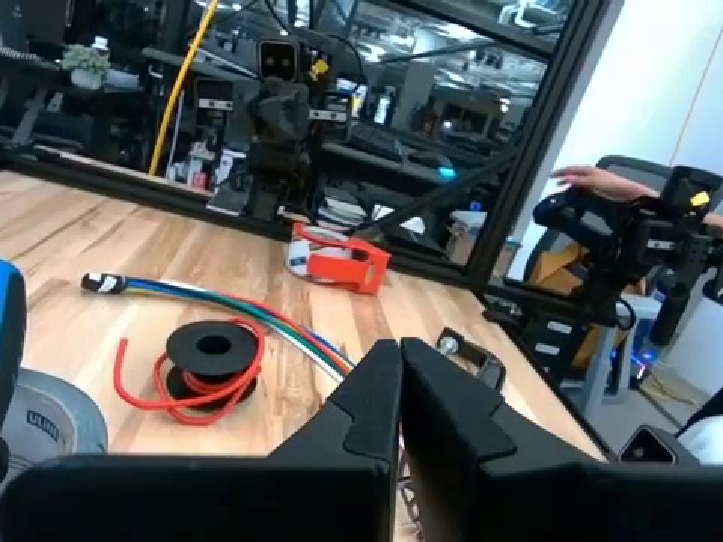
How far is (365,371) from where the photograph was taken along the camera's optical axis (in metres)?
0.085

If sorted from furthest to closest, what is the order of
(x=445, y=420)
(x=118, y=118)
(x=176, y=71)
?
(x=118, y=118) > (x=176, y=71) > (x=445, y=420)

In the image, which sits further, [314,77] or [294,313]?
[314,77]

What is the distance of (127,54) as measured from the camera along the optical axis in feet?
6.913

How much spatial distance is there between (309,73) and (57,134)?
263.0 centimetres

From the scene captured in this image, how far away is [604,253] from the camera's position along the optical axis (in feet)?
2.810

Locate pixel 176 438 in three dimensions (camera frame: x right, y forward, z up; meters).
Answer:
(-0.121, 0.313, -0.110)

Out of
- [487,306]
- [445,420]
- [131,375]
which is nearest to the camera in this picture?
[445,420]

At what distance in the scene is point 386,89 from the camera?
3.775 m

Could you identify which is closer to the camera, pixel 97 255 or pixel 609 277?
pixel 97 255

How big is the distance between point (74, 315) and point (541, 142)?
2.169 feet

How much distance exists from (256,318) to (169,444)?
20.0 cm

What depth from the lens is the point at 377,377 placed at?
0.271 feet

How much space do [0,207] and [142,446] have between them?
42.2 cm

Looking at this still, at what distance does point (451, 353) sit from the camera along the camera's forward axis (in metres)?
0.556

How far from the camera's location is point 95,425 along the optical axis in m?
0.211

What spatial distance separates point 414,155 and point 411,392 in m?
1.196

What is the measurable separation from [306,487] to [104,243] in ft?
1.945

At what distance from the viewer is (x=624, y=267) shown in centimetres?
83.2

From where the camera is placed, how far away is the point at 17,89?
2434 mm

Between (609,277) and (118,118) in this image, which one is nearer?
(609,277)

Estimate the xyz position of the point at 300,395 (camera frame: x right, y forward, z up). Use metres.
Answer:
(-0.051, 0.401, -0.103)

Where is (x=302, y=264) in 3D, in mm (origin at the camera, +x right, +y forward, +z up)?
(-78, 633, 9)
